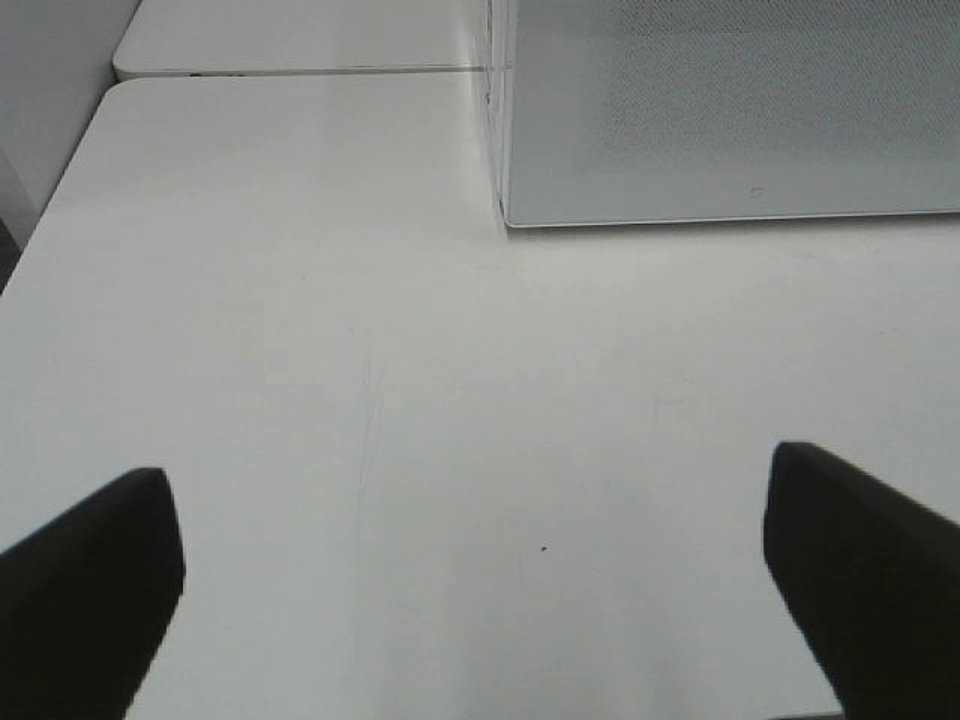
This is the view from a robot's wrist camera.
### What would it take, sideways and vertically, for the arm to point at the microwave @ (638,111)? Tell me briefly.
Adjust 10.6 centimetres to the right and 3.4 centimetres up.

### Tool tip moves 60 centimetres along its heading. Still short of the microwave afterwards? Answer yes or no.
No

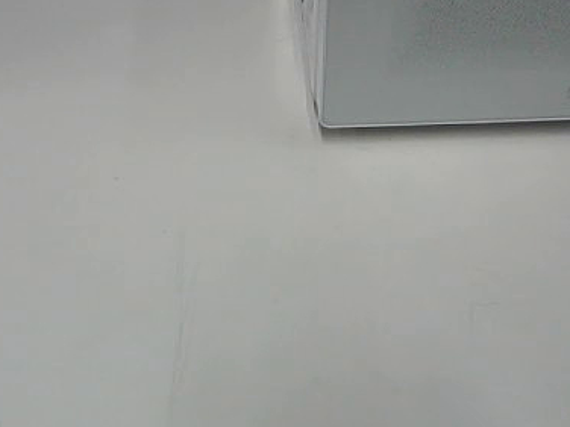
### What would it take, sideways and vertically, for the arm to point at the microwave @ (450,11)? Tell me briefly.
Adjust 10.4 centimetres to the right and 3.4 centimetres up.

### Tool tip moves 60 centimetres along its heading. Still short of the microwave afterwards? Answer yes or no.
No

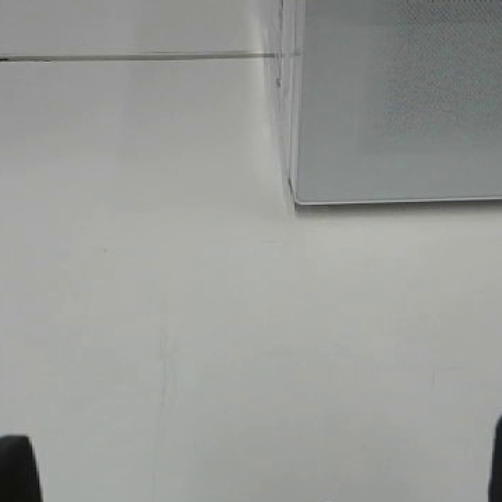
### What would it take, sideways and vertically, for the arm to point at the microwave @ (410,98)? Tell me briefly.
Adjust 10.1 centimetres to the right and 3.6 centimetres up.

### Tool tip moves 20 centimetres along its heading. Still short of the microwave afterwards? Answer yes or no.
Yes

